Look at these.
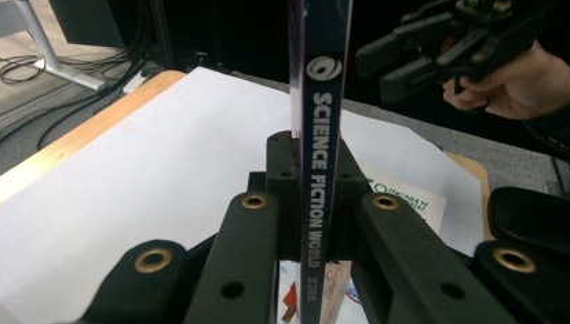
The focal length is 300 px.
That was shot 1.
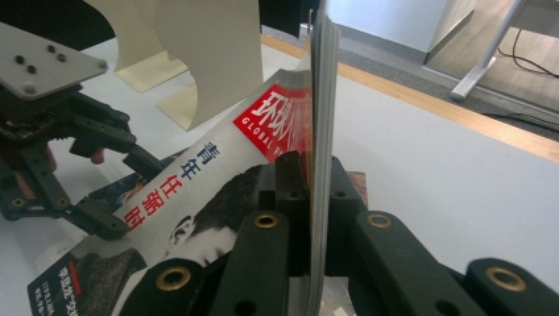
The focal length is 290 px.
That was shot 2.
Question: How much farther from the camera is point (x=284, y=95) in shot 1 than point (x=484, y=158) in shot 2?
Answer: 18.8 cm

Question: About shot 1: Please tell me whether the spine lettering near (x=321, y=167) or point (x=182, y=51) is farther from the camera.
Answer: Point (x=182, y=51)

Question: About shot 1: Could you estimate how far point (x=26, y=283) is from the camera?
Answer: 27.0 cm

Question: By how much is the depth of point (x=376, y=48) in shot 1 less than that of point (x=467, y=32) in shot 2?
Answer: 168.4 cm

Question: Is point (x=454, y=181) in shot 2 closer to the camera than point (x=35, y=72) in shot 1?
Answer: Yes

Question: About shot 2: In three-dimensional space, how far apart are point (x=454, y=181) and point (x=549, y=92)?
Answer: 174.4 cm

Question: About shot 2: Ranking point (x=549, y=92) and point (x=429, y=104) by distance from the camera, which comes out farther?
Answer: Point (x=549, y=92)

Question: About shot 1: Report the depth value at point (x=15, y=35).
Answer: 191.9 cm

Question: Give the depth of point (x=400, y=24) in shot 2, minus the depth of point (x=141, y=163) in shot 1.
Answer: 124.5 cm

